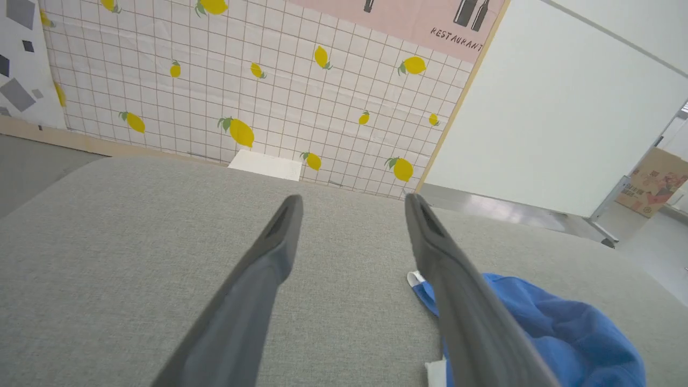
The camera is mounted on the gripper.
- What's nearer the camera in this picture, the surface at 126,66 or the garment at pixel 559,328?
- the garment at pixel 559,328
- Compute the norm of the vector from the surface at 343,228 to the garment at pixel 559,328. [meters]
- 0.248 m
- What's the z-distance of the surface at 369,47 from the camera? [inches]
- 29.8 in
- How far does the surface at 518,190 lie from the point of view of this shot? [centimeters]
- 129.5 cm
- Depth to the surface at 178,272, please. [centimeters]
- 23.8 cm
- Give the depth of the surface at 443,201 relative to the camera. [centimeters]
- 125.8 cm
